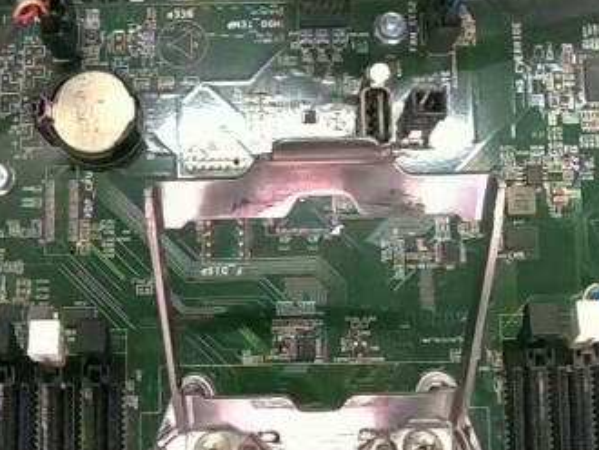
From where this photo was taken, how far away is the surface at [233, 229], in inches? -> 6.7in.
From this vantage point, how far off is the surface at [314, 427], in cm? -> 16.0cm.
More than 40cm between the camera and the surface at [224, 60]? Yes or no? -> No.
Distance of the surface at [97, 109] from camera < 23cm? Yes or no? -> Yes.
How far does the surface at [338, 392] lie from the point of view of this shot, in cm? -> 16.3cm.
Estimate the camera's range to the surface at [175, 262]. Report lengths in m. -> 0.167m.
